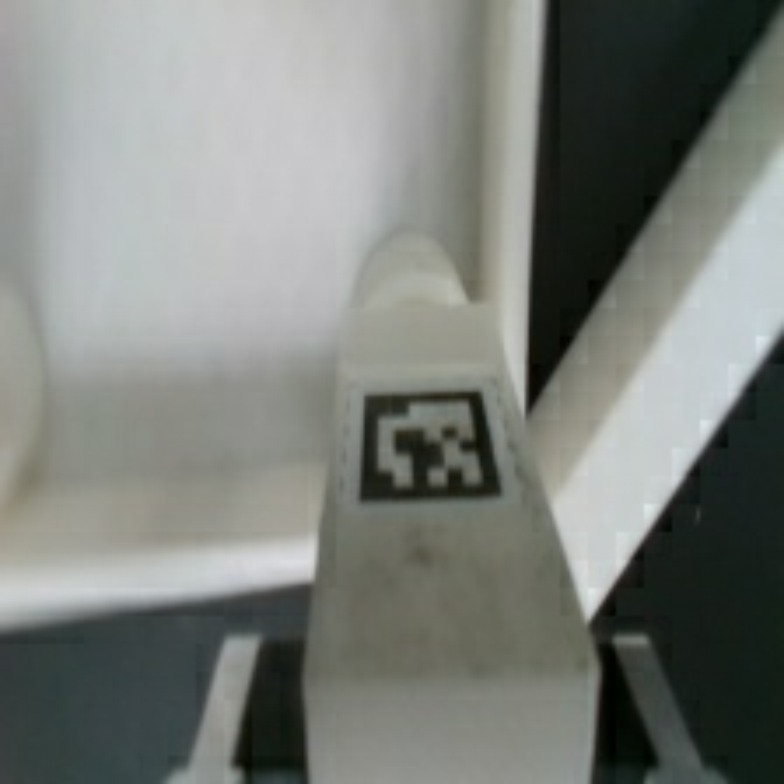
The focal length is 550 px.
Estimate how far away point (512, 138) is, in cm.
14.2
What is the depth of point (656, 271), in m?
0.137
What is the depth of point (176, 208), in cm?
14.3
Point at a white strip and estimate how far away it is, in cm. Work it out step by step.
Position in the image: (516, 43)
Opposite edges: (483, 202), (532, 204)
Apparent size = √((532 − 483)² + (204 − 202)²) = 49 px
Physical size ≈ 1.3 cm
Depth = focal length × physical size ÷ apparent size = 550 × 1.3 ÷ 49 = 14.6 cm
